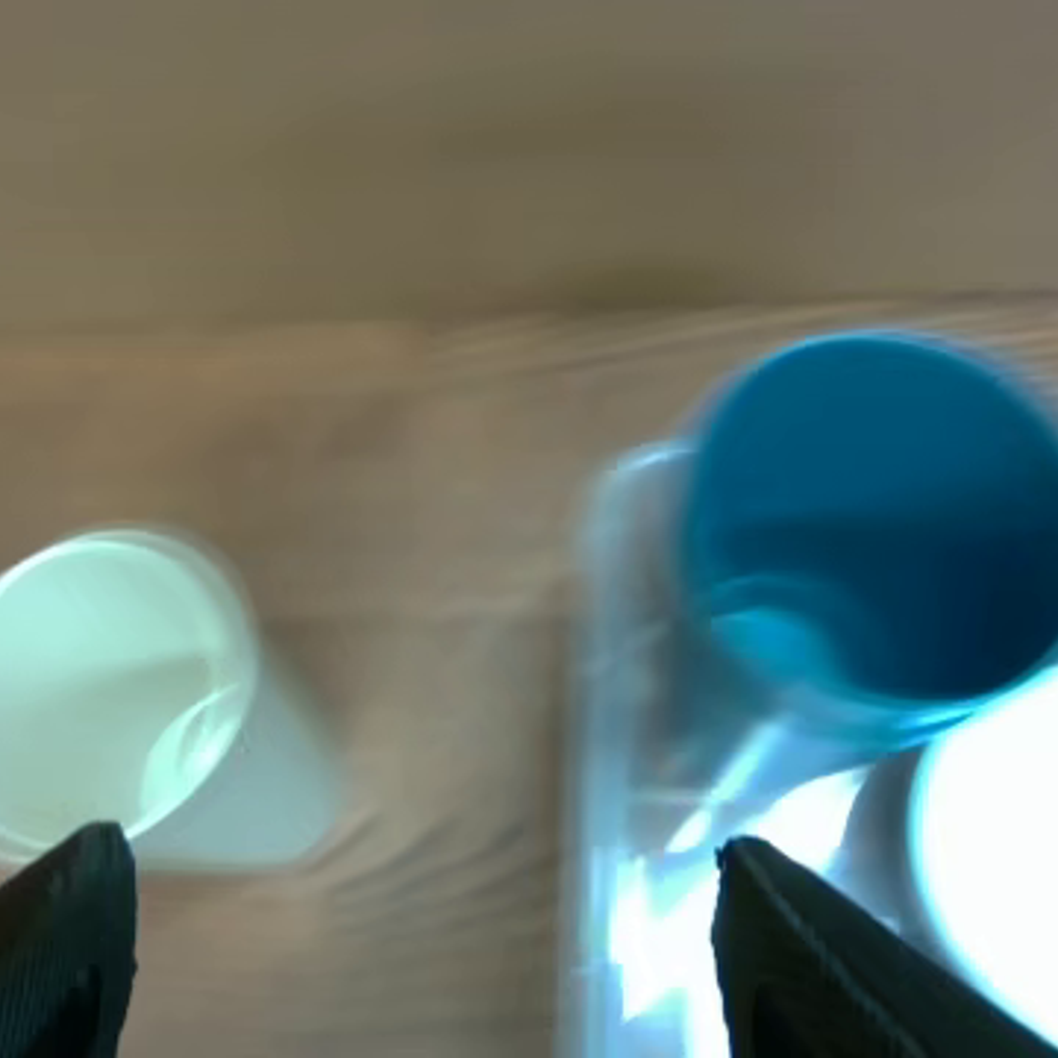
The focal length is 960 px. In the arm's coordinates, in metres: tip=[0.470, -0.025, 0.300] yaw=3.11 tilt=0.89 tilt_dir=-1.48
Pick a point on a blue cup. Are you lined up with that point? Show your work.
Blue cup: at (889, 533)
Going straight down, the gripper lands at: (535, 943)
Gap right in the picture: about 0.105 m
Gap up in the picture: about 0.099 m
Picture right, in the arm's axes = (cos(yaw), sin(yaw)) = (cos(3.11), sin(3.11)) = (-1.000, 0.032)
Picture up, in the arm's axes = (-sin(yaw), cos(yaw)) = (-0.032, -1.000)
Move = gap right * picture right + gap up * picture up = 0.105 * (-1.000, 0.032) + 0.099 * (-0.032, -1.000) = (-0.108, -0.096) m
New position = tip + move = (0.470, -0.025) + (-0.108, -0.096) = (0.362, -0.121) m
Length of the move = sqrt((-0.108)^2 + (-0.096)^2) = 0.144 m
Lined up (within 0.02 m)? 0.144 >= 0.02, so no
